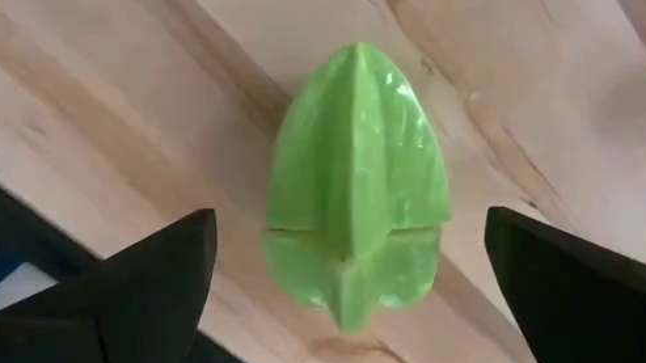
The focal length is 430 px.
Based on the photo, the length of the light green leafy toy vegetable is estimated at 7.1 centimeters.
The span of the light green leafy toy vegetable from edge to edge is 4.6 centimeters.
